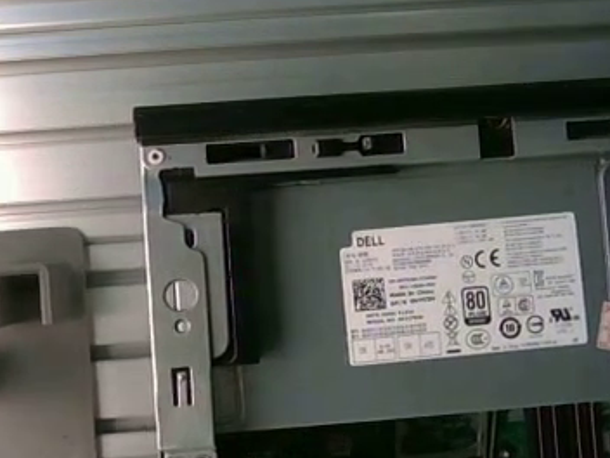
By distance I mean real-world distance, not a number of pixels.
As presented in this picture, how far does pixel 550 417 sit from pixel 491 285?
177 mm

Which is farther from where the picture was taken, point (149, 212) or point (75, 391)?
point (75, 391)

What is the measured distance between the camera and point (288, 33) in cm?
38.1

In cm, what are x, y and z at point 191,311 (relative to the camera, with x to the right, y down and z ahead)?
(-3.3, 2.4, 19.9)

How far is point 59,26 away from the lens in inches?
14.36

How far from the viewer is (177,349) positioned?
0.198 m

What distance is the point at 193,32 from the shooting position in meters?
0.374

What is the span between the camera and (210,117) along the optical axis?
20.5cm

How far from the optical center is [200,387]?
7.82 inches

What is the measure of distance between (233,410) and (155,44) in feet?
0.759

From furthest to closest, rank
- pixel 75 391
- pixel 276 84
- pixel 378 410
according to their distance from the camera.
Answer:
pixel 276 84, pixel 75 391, pixel 378 410

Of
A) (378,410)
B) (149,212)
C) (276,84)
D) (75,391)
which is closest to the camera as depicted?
(149,212)

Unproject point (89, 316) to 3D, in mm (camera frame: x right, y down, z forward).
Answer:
(-117, 47, 361)

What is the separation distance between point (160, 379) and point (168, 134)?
0.072 metres

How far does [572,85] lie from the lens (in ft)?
0.731

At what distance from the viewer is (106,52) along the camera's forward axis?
368mm

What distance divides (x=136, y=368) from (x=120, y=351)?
0.041 feet

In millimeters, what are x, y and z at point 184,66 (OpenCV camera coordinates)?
(-66, -89, 373)

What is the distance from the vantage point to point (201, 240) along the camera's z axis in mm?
202

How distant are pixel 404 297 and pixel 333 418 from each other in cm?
4.5

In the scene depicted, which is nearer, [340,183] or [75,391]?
[340,183]

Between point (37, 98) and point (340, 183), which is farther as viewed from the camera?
point (37, 98)

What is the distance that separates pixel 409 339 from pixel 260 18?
226mm
